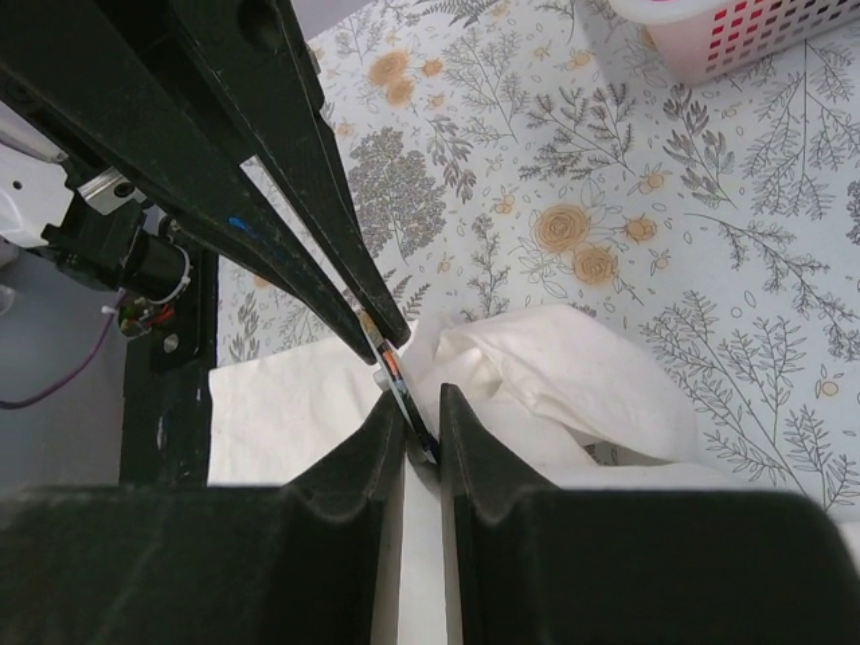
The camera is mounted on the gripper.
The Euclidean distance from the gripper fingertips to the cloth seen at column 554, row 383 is 10.5 centimeters.
